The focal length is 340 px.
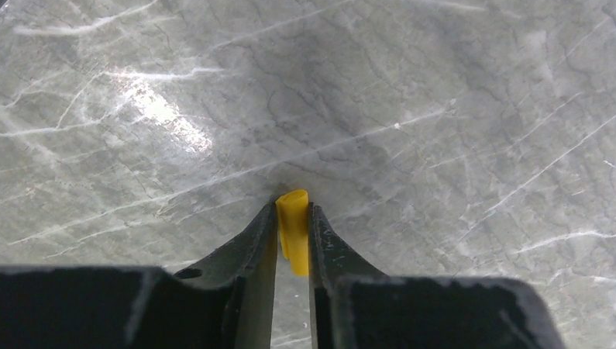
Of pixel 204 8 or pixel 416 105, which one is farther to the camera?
pixel 416 105

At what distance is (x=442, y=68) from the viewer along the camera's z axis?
0.439ft

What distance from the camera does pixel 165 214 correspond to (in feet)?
0.487

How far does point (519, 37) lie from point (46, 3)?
0.573ft

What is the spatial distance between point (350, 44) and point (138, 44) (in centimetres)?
7.8

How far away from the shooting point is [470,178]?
0.512ft

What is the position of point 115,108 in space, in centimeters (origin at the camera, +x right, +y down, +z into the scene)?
(-7.4, -2.5, 12.8)

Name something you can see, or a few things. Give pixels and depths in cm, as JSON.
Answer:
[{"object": "small yellow marker cap", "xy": [294, 228], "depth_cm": 14.9}]

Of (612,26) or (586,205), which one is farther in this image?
(586,205)

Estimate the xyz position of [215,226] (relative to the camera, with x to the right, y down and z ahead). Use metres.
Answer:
(-0.042, 0.024, 0.153)

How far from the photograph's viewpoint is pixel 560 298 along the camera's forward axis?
19.6 centimetres

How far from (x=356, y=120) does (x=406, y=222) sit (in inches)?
2.30

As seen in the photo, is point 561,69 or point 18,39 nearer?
point 18,39

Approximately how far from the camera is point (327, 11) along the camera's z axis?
122 millimetres

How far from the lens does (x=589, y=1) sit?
0.129 metres

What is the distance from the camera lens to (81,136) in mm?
131

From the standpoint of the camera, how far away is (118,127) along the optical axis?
131 mm

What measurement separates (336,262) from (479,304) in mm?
53
